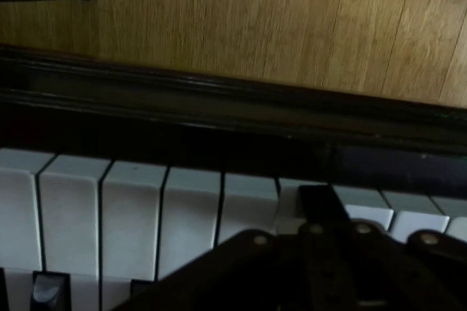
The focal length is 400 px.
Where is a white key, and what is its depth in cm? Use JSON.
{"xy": [192, 185], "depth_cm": 15.8}
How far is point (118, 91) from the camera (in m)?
0.179
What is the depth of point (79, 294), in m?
0.175
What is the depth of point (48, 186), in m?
0.153
